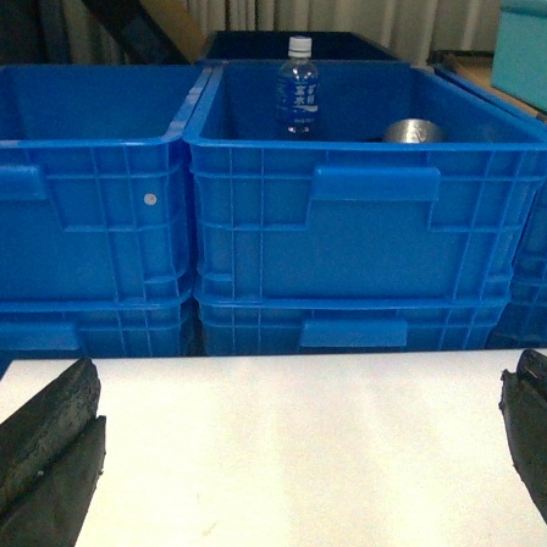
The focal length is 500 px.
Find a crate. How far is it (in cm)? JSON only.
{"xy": [335, 216], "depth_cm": 43.3}
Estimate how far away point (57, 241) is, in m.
0.432
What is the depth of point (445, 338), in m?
0.509
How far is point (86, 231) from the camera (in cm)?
42.4
